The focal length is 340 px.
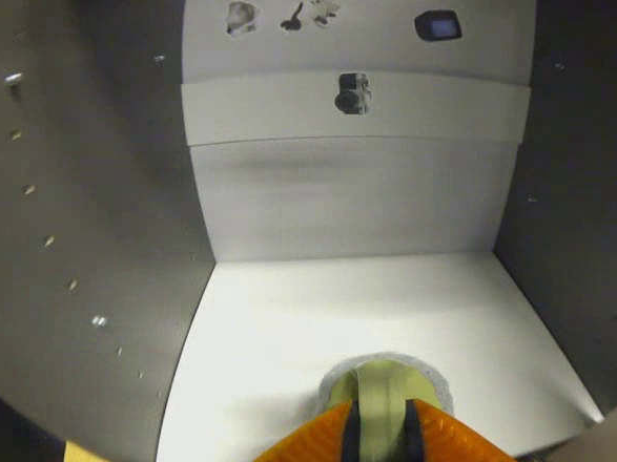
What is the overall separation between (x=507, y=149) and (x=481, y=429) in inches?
12.91

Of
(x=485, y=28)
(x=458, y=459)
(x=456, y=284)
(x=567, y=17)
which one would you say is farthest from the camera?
(x=456, y=284)

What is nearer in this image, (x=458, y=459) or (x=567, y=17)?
(x=458, y=459)

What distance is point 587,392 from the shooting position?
0.18 m

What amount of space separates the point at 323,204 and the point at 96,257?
9.94 inches

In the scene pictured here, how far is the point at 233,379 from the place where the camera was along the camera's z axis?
0.26 meters

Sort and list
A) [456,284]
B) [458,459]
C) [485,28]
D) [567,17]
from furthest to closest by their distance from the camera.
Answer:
[456,284] > [485,28] > [567,17] > [458,459]

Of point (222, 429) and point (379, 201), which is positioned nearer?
point (222, 429)

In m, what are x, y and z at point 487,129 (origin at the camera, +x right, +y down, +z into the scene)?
(0.189, -0.131, 0.315)

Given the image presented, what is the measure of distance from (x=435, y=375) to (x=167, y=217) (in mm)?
255

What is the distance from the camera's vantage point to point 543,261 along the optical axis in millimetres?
275

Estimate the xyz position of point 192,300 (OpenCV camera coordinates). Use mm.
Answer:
(-123, 79, 329)

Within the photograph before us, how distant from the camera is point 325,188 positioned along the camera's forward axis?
0.37 meters

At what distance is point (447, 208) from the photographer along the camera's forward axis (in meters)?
0.37

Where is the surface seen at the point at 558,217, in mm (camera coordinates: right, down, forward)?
(230, -17, 250)

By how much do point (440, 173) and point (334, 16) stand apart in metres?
0.23

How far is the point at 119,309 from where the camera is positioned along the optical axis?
199 mm

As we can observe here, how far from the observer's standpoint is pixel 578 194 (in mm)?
217

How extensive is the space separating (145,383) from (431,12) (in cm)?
44.8

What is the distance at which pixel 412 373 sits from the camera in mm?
152

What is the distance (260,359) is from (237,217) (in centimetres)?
18.3

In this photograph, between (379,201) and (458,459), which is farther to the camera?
(379,201)

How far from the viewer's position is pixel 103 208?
0.625 ft
